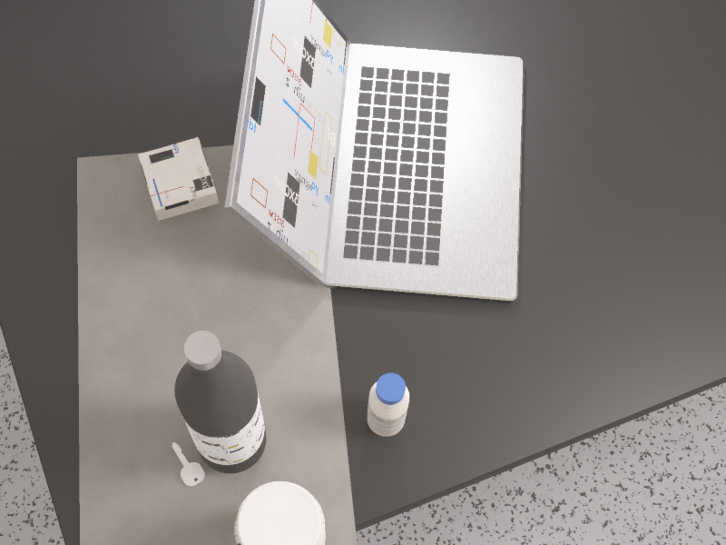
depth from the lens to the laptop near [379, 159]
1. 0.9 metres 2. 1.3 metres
2.
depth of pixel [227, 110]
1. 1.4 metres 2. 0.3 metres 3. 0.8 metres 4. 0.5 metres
1.
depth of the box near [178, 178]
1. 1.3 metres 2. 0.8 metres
1.
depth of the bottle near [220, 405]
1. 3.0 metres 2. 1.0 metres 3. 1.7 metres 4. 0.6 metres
2.
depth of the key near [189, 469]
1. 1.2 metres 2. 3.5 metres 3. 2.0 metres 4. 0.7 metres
1.
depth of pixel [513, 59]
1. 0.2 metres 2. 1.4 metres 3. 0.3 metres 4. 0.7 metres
2.
